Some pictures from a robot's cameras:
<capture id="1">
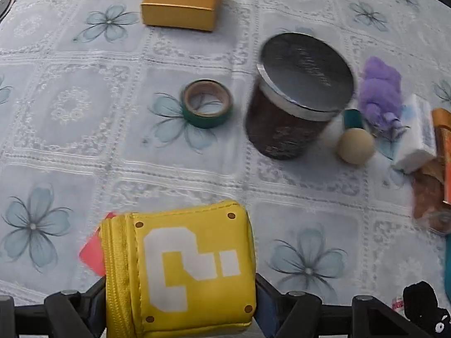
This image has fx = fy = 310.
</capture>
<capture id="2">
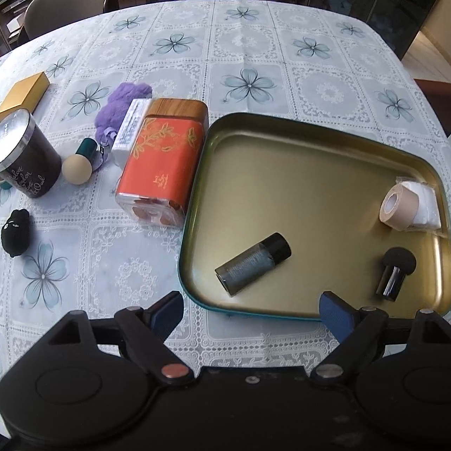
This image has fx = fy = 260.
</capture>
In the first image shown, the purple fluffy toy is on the right.
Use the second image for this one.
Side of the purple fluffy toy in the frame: left.
